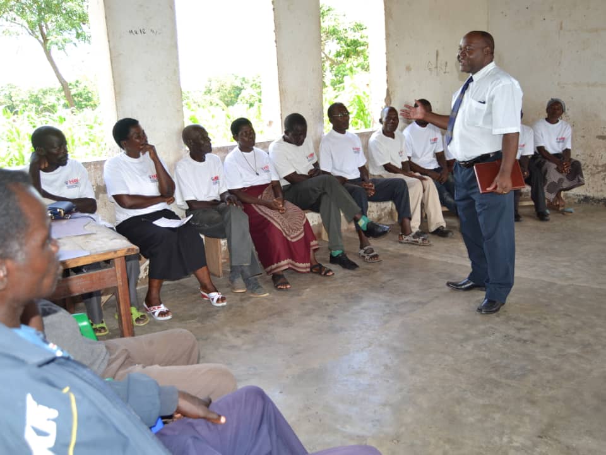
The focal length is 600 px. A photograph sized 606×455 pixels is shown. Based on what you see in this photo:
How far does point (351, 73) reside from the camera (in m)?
11.9

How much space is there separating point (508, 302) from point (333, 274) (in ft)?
4.36

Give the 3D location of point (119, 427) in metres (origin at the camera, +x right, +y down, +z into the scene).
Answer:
(-0.35, 0.38, 1.13)

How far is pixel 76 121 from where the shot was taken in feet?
25.3

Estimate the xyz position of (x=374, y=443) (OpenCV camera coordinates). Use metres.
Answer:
(0.28, 0.86, 2.37)

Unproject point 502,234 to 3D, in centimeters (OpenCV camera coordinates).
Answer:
(119, 4, 355)

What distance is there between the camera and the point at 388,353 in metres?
3.19

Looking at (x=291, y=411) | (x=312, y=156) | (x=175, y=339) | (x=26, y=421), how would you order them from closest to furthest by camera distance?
(x=26, y=421) < (x=175, y=339) < (x=291, y=411) < (x=312, y=156)

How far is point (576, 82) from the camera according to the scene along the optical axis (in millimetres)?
6647

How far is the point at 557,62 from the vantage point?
6.73 meters

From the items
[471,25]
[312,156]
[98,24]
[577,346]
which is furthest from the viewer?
[471,25]

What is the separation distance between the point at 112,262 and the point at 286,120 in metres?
2.50

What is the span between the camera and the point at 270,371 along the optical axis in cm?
304

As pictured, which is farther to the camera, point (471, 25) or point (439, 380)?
point (471, 25)

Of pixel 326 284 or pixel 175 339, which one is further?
pixel 326 284

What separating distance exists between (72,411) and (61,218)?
8.66 feet

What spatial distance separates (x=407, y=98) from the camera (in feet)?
20.8

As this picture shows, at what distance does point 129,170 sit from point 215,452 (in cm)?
294

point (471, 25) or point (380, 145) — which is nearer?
point (380, 145)

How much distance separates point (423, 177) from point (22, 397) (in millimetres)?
5017

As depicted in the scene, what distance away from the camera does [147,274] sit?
4740mm

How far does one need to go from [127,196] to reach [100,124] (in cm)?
395

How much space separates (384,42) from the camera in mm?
6071
